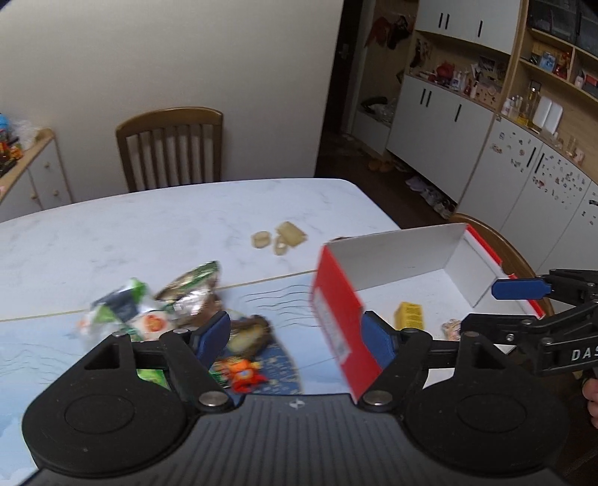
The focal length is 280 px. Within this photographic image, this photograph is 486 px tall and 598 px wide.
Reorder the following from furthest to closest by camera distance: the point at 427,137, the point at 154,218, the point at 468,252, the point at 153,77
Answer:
1. the point at 427,137
2. the point at 153,77
3. the point at 154,218
4. the point at 468,252

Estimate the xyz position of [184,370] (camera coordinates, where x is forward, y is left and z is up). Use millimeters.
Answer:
(71, 32, -35)

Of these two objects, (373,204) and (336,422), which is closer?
(336,422)

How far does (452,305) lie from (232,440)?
1.510ft

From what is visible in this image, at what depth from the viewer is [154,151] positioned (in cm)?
101.8

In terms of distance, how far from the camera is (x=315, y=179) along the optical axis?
65.7 cm

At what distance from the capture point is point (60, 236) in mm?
410

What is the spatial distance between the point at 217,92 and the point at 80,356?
43.19 inches

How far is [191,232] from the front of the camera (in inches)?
18.41

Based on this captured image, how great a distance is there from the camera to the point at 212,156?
1115mm

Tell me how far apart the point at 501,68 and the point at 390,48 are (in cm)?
133.4

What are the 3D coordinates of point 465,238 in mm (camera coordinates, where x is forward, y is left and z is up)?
(414, -288, 18)

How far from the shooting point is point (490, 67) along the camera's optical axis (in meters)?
1.479

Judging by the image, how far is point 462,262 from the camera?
0.426 meters

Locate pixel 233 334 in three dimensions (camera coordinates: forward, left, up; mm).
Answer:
(317, 75, -101)

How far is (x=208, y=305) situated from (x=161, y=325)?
67mm

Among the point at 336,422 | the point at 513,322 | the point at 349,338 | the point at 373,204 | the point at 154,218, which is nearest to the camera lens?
the point at 336,422

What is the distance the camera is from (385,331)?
107 mm

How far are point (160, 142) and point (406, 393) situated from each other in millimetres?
1228

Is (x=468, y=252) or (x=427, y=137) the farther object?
(x=427, y=137)

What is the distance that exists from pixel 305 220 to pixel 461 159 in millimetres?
1837

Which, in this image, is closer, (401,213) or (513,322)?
(513,322)

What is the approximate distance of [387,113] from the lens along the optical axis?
7.953 feet
